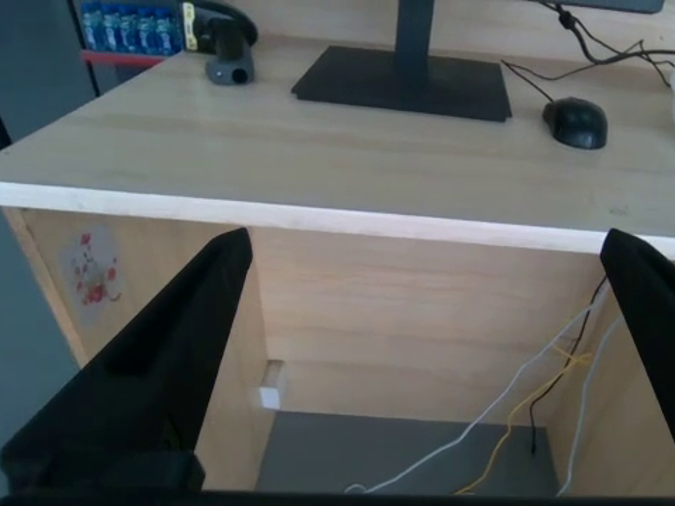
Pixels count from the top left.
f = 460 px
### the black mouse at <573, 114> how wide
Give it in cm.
6.1

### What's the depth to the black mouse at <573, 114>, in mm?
453

